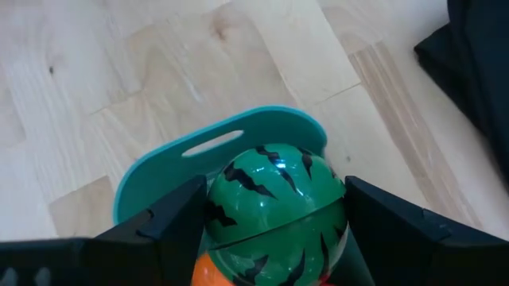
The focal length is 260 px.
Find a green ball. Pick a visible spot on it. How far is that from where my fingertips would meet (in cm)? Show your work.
Where the fingertips would meet: pixel (280, 190), depth ≈ 11.0 cm
Green ball: pixel (278, 183), depth ≈ 8.3 cm
Forward = object depth − fingertip depth = 8.3 − 11.0 = -2.7 cm
Right of the fingertips ≈ -0.3 cm
Down from the fingertips ≈ -0.7 cm
Straight-line distance = √(forward² + right² + down²) = √((-2.7)² + (-0.3)² + (-0.7)²) = 2.8 cm
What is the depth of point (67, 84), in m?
0.177
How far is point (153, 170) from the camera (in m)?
0.114
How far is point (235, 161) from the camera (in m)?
0.093
